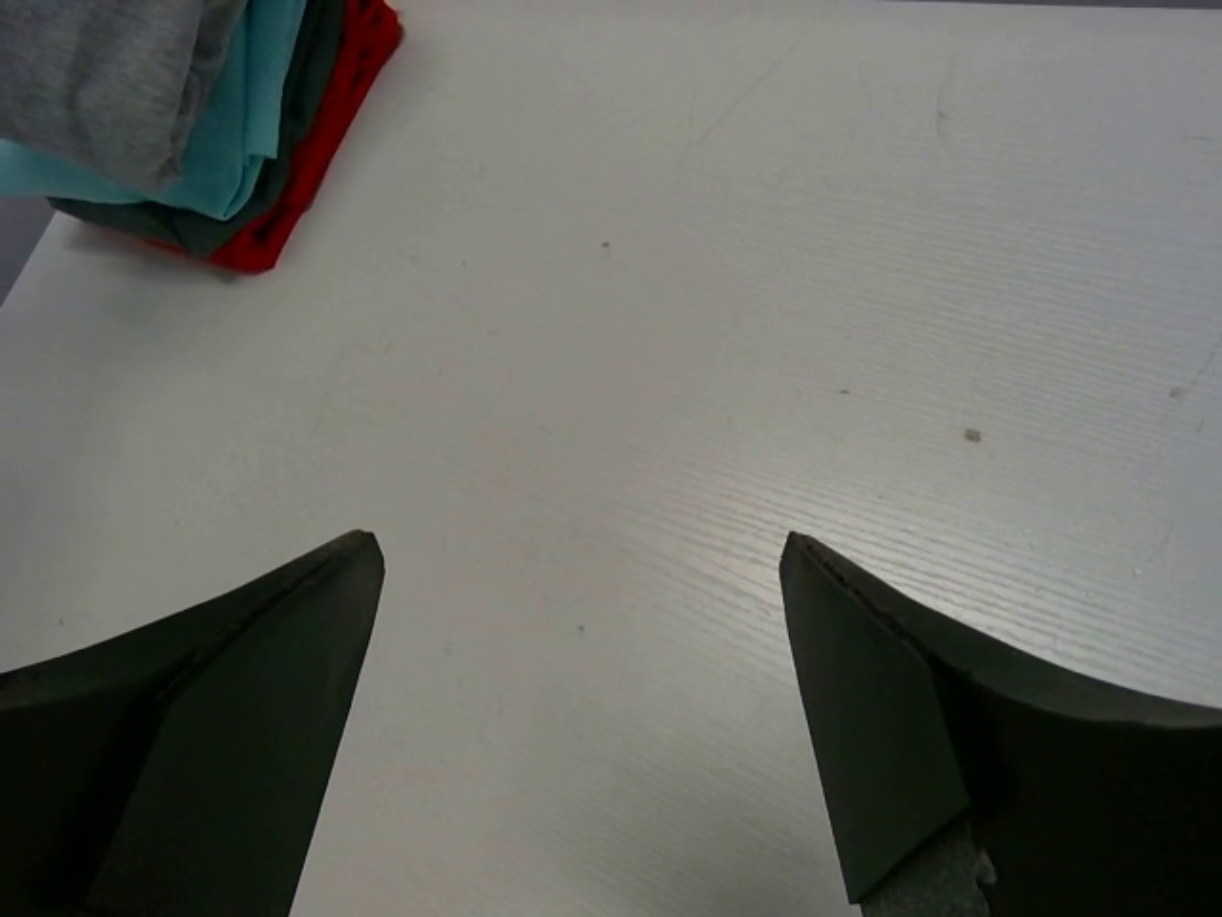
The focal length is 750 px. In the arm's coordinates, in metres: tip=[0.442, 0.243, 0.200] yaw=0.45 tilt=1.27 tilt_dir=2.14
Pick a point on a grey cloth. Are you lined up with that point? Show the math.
Grey cloth: at (107, 81)
Spot straight below the gripper: (755, 656)
Gap right in the picture ~ -0.292 m
Gap up in the picture ~ 0.287 m
Picture right, in the arm's axes = (cos(yaw), sin(yaw)) = (cos(0.45), sin(0.45)) = (0.900, 0.435)
Picture up, in the arm's axes = (-sin(yaw), cos(yaw)) = (-0.435, 0.900)
Move = gap right * picture right + gap up * picture up = -0.292 * (0.900, 0.435) + 0.287 * (-0.435, 0.900) = (-0.388, 0.131) m
Goal = tip + move = (0.442, 0.243) + (-0.388, 0.131) = (0.054, 0.374) m
Distance to move = sqrt((-0.388)**2 + 0.131**2) = 0.410 m
Lined up (within 0.02 m)? 0.410 >= 0.02, so no
